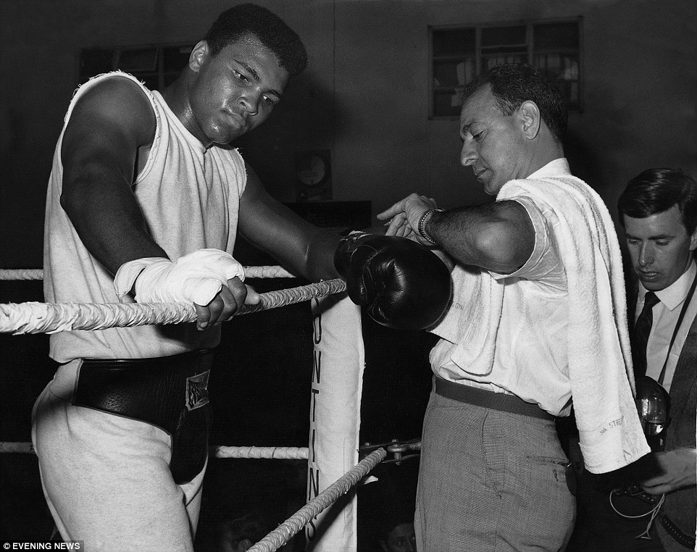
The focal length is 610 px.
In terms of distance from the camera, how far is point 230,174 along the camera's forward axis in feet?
3.83

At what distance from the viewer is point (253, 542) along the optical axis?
1.97 m

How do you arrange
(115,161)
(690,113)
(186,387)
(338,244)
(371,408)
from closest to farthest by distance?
(115,161) → (186,387) → (338,244) → (371,408) → (690,113)

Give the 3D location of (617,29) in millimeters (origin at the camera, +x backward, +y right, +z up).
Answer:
(-4609, 2020, 1851)

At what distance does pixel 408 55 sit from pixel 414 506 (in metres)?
3.52

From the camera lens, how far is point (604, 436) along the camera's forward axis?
2.85ft

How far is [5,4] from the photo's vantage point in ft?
17.8

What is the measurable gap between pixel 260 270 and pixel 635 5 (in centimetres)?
464

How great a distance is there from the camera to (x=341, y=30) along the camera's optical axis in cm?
483

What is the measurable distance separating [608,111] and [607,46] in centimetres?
48

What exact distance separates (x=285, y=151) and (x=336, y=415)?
3467 mm

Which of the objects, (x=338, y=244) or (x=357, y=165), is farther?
(x=357, y=165)

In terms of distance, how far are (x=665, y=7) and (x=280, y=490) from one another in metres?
4.48

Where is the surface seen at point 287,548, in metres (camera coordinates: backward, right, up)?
(-1.42, -0.14, -0.63)

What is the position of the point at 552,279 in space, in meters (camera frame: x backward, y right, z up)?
(-0.88, 0.29, 0.00)

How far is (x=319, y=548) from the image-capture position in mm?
1083

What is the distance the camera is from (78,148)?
0.76 m

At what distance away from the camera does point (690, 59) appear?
4.50m

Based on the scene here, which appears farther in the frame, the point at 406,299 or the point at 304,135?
the point at 304,135

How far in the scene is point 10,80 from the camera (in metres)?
5.26

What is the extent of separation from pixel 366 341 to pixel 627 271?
121cm

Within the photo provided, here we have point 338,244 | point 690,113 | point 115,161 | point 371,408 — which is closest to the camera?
point 115,161

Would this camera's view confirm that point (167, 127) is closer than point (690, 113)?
Yes
